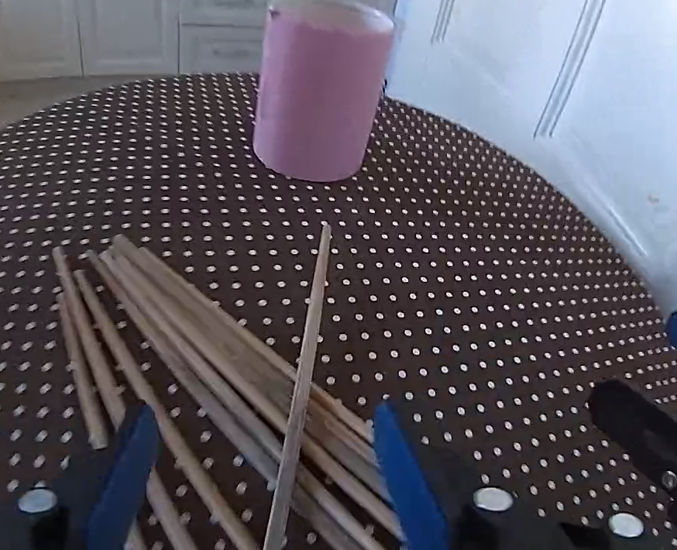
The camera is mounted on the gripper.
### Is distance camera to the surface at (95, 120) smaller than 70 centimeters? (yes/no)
yes

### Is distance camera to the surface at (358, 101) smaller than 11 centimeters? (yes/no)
no

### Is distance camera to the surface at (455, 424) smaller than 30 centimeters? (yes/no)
yes

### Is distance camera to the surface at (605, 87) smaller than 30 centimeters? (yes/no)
no

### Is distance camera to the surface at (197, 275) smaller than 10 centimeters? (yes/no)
no

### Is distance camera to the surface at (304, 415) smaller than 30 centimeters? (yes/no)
yes

